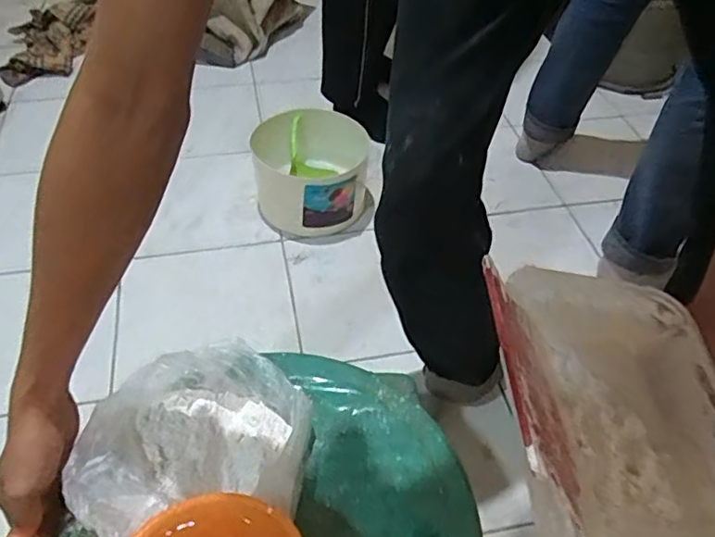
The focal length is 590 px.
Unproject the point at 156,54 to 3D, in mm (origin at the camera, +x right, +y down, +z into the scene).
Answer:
(-120, -129, 353)

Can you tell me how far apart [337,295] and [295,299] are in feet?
0.247

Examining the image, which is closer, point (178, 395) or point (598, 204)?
point (178, 395)

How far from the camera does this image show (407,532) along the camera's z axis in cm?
51.8

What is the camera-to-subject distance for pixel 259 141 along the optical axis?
1.141 meters

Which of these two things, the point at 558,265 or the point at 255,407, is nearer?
the point at 255,407

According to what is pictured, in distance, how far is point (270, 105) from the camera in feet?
5.666

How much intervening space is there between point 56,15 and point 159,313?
1.087 m

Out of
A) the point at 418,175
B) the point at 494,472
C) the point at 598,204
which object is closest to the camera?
the point at 418,175

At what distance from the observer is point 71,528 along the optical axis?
51.2 cm

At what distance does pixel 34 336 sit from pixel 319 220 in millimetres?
712

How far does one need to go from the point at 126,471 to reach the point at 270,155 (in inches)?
30.51

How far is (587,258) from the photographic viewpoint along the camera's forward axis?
116.7cm

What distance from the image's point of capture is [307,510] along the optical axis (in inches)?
21.02

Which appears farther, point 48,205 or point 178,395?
point 178,395

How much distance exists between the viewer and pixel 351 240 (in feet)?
3.756

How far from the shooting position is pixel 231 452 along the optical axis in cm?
56.3

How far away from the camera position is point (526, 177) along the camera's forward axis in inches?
48.53

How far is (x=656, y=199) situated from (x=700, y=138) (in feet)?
0.356

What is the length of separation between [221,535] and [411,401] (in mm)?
240

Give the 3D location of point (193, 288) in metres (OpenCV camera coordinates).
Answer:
(-0.299, 0.036, 1.070)

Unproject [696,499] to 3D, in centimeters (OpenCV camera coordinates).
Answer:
(17.5, 11.9, 30.4)

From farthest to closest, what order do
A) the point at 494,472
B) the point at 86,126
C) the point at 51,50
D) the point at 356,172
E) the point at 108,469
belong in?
the point at 51,50
the point at 356,172
the point at 494,472
the point at 108,469
the point at 86,126
